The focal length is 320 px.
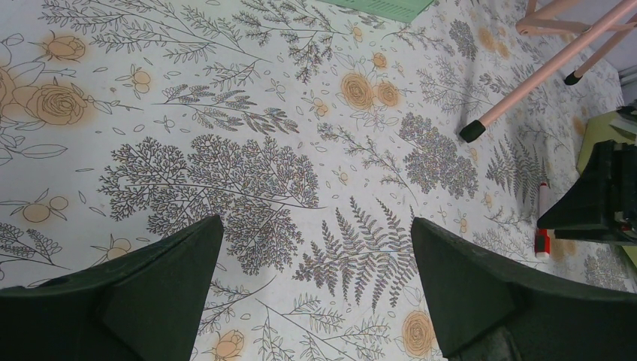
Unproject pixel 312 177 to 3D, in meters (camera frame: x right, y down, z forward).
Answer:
(-0.006, -0.005, 0.277)

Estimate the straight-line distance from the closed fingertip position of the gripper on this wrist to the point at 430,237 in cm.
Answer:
5.1

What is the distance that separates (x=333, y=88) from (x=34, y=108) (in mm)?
224

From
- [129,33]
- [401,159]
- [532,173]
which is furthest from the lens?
[532,173]

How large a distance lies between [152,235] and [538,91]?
600mm

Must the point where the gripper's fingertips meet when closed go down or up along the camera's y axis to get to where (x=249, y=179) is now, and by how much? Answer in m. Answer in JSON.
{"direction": "up", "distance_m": 0.022}

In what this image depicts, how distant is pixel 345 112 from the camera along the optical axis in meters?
0.310

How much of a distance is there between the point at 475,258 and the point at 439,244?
21 mm

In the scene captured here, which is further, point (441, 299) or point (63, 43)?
point (63, 43)

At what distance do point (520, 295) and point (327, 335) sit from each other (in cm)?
20.9

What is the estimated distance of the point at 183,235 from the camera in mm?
115

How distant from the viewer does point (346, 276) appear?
0.273 m

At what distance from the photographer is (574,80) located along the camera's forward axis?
58.3 cm

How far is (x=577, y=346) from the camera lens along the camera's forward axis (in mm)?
56

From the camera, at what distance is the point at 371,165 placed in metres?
0.313

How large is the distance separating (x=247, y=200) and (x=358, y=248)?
4.22 inches

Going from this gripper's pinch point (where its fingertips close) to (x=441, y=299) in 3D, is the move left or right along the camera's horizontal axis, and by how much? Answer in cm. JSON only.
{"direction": "right", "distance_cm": 4.5}

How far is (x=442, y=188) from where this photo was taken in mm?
357

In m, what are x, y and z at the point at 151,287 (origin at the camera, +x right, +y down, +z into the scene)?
(-0.046, 0.028, 0.088)

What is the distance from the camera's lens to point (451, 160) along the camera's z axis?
0.375 m

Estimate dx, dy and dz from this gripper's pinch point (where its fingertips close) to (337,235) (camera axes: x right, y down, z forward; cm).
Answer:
(1.7, 2.5, 12.8)

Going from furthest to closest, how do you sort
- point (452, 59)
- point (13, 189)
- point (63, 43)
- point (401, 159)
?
point (452, 59) > point (401, 159) > point (63, 43) > point (13, 189)

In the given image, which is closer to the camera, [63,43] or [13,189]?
[13,189]

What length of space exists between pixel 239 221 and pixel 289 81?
13.2cm

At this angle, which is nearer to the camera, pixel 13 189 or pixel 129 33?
pixel 13 189

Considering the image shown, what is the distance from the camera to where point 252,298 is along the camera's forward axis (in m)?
0.230

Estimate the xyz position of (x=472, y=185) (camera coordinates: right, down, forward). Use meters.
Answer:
(0.182, 0.002, 0.385)
